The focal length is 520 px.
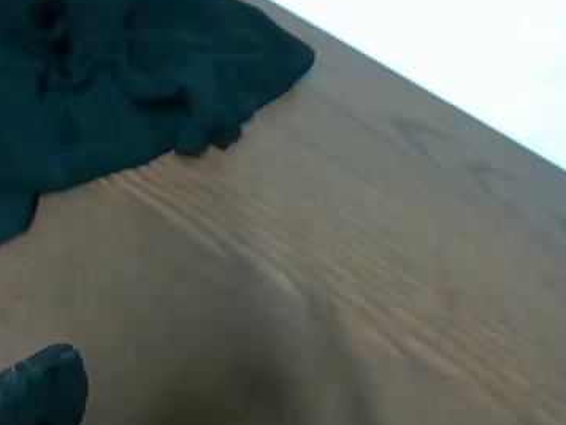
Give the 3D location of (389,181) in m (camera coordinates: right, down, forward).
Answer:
(0.095, -0.027, 0.450)

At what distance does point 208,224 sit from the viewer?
0.354 meters

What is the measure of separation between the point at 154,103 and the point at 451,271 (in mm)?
259

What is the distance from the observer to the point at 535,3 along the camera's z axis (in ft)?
1.605

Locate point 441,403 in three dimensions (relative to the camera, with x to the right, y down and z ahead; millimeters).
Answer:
(101, 121, 322)

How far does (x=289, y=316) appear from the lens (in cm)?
32.8

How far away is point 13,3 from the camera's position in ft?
1.075

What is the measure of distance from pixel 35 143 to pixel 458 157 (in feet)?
1.255

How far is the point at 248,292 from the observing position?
32.9 cm

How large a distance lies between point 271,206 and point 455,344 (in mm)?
164

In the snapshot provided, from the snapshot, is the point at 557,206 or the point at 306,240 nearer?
the point at 306,240

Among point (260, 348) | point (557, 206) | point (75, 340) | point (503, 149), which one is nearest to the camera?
point (75, 340)

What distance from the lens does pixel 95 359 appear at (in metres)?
0.275

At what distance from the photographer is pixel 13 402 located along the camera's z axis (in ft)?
0.260

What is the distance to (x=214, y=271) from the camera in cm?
33.1

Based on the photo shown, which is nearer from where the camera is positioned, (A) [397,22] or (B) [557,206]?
(B) [557,206]

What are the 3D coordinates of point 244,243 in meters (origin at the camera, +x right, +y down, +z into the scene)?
(-0.025, 0.021, 0.354)

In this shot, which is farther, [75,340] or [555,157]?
[555,157]

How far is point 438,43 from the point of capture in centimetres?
55.4

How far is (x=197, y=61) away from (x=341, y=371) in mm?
249

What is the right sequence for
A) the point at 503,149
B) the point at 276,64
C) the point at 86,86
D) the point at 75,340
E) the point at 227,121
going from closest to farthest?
the point at 75,340
the point at 86,86
the point at 227,121
the point at 276,64
the point at 503,149

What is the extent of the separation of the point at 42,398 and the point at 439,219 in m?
0.395

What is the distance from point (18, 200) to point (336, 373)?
20.8cm
